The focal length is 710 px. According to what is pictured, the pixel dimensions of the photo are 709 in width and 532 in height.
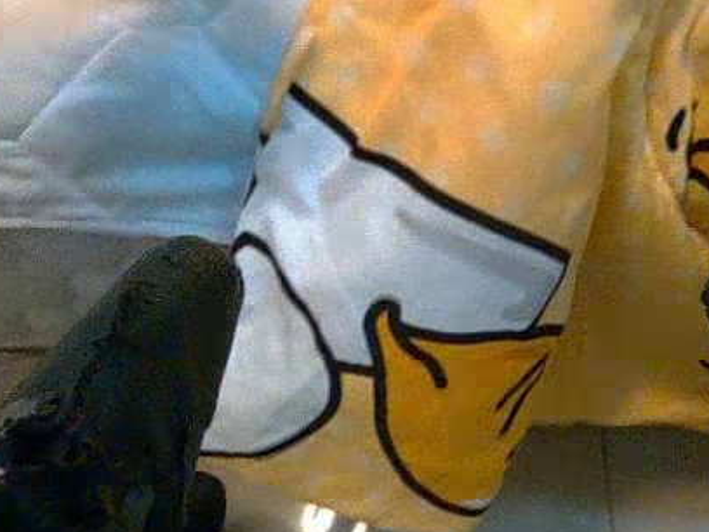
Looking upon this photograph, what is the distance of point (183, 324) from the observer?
8.4 centimetres

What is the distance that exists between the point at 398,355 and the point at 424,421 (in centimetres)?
3.7

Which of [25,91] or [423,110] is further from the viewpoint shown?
[25,91]

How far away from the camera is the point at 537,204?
0.261 meters

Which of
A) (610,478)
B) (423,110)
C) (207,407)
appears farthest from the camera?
(610,478)

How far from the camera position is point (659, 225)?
30.9 cm

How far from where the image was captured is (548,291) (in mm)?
288

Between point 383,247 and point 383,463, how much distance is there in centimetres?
10.9

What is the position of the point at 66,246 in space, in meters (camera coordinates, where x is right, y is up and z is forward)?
(-0.170, 0.013, 0.432)

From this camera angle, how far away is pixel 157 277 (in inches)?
3.45

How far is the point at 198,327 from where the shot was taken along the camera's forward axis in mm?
87

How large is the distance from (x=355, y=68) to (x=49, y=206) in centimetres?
19.4

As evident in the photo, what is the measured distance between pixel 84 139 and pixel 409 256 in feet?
0.579

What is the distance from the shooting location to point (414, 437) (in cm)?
32.5

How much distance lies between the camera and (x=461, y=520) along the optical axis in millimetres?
359

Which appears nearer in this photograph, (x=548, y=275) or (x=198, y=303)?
(x=198, y=303)

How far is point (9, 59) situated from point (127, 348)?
0.316m

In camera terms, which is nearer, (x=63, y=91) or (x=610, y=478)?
(x=63, y=91)

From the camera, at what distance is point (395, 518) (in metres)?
0.357

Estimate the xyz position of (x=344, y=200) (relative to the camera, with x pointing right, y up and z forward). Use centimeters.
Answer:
(-0.4, 2.9, 30.4)

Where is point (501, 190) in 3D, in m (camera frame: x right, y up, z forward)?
(0.056, 0.029, 0.262)

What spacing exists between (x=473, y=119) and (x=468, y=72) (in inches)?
0.74

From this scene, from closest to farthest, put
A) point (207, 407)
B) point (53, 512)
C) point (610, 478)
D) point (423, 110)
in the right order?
point (53, 512) → point (207, 407) → point (423, 110) → point (610, 478)
